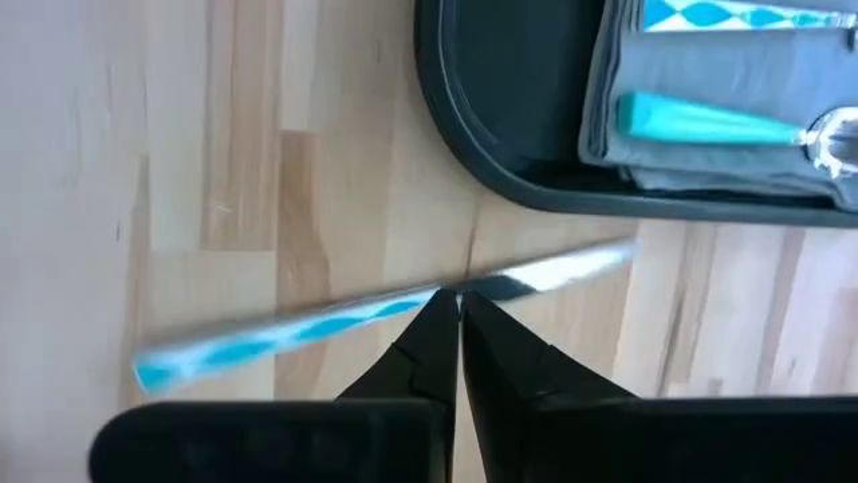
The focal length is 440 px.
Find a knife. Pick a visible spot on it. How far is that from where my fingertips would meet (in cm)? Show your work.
Where the fingertips would meet: pixel (469, 315), depth ~ 10.9 cm
Knife: pixel (192, 357), depth ~ 18.4 cm
Ahead = object depth - fingertip depth = 18.4 - 10.9 = 7.5 cm
Right of the fingertips ~ -11.0 cm
Down from the fingertips ~ 3.1 cm
Distance = sqrt(ahead**2 + right**2 + down**2) = sqrt(7.5**2 + (-11.0)**2 + 3.1**2) = 13.7 cm
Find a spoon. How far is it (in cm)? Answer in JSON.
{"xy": [657, 118], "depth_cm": 19.9}
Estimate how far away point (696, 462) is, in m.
0.04
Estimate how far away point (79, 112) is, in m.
0.16
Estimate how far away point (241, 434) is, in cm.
3.5
